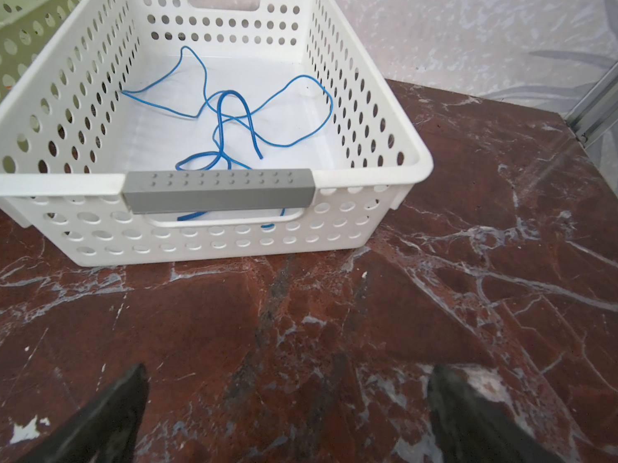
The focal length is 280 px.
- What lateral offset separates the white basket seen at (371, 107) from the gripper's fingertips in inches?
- 2.4 inches right
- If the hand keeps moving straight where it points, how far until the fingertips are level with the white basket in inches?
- about 5.6 inches
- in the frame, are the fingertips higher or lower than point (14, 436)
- higher
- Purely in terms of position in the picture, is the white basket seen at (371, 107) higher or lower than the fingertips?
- higher
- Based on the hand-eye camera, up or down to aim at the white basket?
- up
